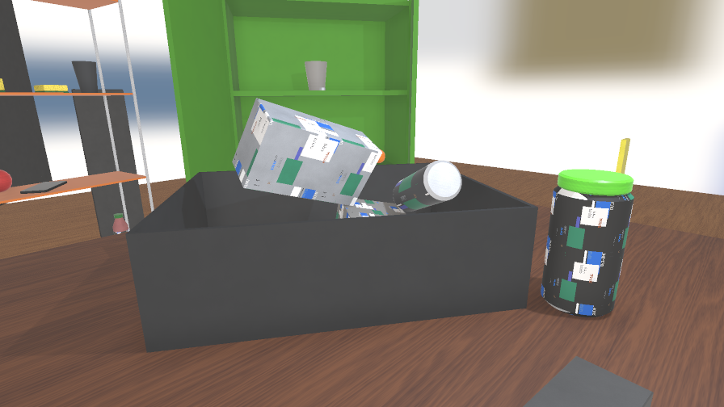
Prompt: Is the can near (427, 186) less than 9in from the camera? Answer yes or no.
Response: No.

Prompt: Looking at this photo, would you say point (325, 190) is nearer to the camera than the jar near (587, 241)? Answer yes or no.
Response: No.

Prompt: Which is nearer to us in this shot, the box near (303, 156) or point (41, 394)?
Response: point (41, 394)

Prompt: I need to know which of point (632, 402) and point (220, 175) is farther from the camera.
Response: point (220, 175)

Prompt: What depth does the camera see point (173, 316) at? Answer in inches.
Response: 14.3

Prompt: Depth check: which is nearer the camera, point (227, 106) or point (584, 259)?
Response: point (584, 259)

